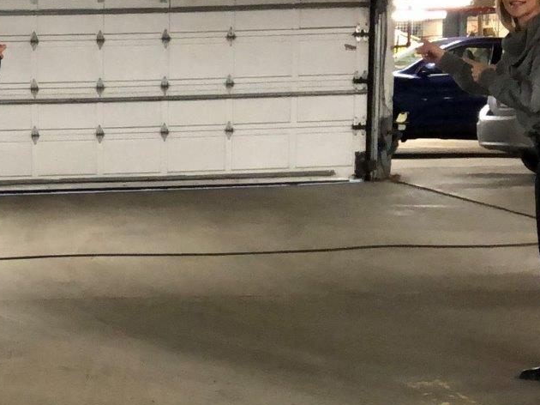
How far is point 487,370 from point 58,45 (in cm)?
732

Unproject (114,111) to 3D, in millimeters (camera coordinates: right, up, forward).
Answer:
(-1703, 999, 10730)

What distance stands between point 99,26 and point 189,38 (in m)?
0.99

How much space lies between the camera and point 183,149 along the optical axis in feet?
35.8

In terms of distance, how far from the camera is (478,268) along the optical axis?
663cm

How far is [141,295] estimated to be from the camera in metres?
5.88

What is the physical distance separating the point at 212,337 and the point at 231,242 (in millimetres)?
2682

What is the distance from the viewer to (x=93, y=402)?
3.95 meters

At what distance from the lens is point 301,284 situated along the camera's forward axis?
20.3 feet

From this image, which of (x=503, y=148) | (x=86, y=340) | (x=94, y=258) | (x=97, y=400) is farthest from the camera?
(x=503, y=148)

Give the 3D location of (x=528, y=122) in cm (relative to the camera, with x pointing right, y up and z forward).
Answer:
(105, 33, 404)

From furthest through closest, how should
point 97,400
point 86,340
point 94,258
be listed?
point 94,258 → point 86,340 → point 97,400

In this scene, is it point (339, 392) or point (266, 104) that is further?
point (266, 104)

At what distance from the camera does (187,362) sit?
14.9ft

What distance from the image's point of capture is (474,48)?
13286mm

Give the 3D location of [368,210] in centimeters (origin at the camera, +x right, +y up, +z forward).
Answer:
(91, -8, 920)

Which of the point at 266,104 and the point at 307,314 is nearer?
the point at 307,314

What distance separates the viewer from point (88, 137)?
10.7 metres

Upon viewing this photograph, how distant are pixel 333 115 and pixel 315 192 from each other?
119cm

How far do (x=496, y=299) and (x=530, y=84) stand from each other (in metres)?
2.20

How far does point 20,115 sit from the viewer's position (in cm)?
1054

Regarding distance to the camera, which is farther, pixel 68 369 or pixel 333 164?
pixel 333 164

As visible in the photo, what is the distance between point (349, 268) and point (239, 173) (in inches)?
180
